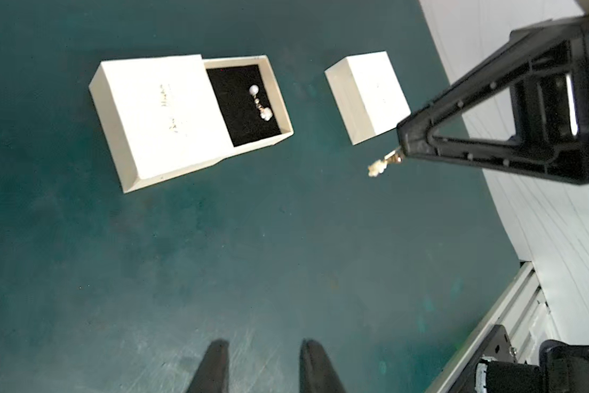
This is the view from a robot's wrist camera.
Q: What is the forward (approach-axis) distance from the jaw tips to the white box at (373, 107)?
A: 328 millimetres
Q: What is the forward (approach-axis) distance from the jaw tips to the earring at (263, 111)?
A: 243 millimetres
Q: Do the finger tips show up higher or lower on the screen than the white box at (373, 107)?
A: Lower
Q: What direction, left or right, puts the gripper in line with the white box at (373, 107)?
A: Right
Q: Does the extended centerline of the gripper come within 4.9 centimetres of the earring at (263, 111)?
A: Yes
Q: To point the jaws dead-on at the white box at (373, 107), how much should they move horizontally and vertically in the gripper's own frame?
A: Right by 122 millimetres, down by 46 millimetres
